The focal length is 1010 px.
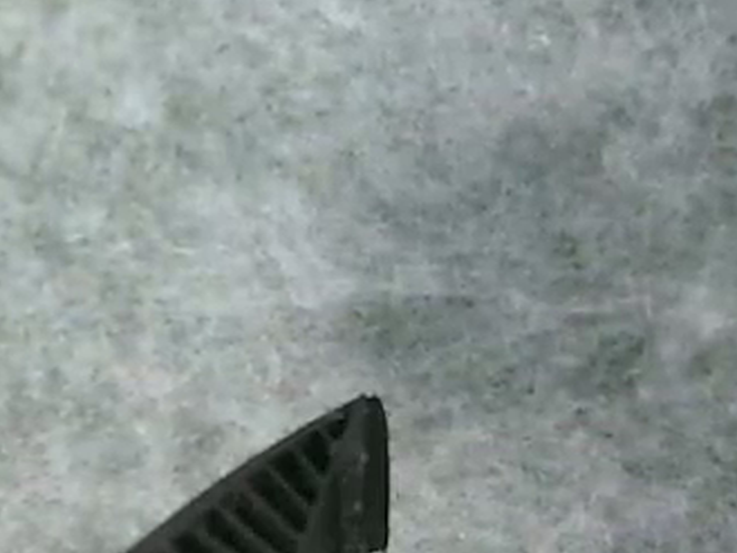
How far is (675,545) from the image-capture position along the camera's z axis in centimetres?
13.3

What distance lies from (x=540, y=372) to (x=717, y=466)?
0.088 feet

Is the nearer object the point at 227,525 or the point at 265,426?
the point at 227,525

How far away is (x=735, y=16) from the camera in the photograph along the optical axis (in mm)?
125

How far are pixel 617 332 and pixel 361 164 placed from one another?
0.04 meters

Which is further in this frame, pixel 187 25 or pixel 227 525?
pixel 187 25

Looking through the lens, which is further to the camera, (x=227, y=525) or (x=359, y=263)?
(x=359, y=263)

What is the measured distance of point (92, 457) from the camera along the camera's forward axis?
14.2 cm

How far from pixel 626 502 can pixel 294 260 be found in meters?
0.06

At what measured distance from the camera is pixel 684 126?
127 millimetres

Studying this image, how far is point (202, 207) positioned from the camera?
0.14 meters

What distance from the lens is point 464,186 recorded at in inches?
5.17

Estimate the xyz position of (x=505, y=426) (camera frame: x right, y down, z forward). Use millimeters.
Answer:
(18, 20, 134)

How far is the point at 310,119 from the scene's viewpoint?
0.13m

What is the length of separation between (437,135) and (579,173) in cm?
1.9

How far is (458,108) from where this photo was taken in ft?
0.43

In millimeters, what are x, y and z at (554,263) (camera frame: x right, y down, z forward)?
(24, -2, 131)

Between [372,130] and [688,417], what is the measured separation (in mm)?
56

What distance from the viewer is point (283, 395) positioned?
5.40 inches

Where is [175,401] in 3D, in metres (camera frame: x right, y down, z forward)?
(-0.026, 0.017, 0.139)
